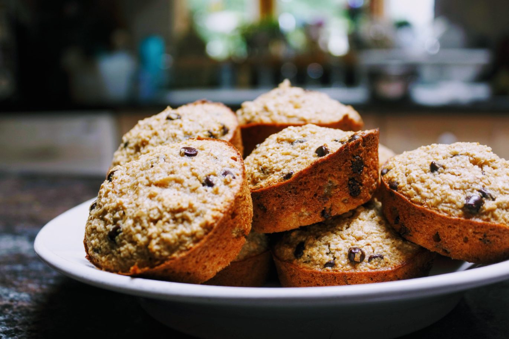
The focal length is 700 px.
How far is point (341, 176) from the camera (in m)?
0.320
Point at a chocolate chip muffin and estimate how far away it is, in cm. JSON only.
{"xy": [172, 214], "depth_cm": 28.7}
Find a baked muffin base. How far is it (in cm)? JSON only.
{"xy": [352, 277], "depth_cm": 30.1}
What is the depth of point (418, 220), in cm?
30.5
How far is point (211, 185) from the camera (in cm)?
29.5
